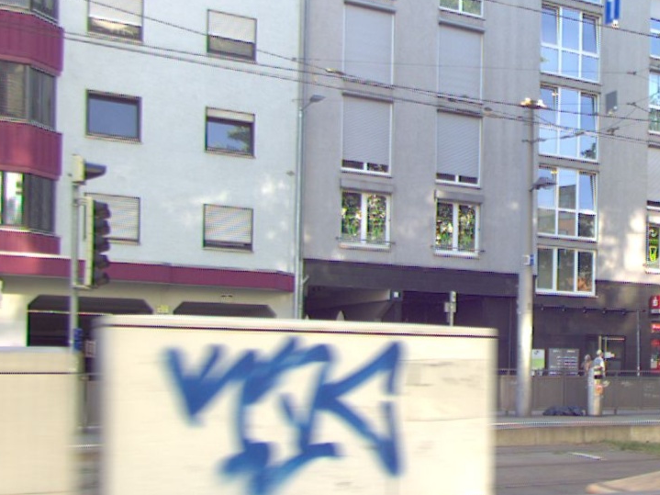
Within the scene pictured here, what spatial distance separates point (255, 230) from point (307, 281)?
86.1 inches

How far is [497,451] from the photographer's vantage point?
2.74 meters

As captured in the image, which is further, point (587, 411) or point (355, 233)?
point (355, 233)

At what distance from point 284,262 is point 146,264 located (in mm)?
4021

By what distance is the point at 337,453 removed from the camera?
257cm

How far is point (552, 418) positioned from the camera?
1767 cm

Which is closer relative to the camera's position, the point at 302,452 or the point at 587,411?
the point at 302,452

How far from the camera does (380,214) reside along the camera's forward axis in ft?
98.5

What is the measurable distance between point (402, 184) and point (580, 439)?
16.1 meters

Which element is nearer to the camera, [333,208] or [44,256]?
[44,256]

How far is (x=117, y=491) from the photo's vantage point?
2392 mm

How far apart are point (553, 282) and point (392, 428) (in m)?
30.5

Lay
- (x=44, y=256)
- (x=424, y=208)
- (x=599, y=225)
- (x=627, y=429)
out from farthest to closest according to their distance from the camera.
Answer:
(x=599, y=225) > (x=424, y=208) > (x=44, y=256) > (x=627, y=429)

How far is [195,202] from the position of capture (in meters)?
28.1

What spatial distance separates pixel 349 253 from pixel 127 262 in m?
6.65

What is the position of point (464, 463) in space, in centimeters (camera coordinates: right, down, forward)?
(40, 63, 269)

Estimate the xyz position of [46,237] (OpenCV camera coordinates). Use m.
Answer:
(-7.49, -0.16, 26.59)

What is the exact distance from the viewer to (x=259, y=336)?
1214 inches

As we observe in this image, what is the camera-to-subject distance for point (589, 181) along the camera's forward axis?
33033mm

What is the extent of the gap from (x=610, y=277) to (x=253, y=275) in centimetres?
1362

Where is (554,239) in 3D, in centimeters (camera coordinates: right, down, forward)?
(807, -38, 3205)

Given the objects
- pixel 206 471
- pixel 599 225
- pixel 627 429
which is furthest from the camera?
pixel 599 225

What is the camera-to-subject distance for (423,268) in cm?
3031
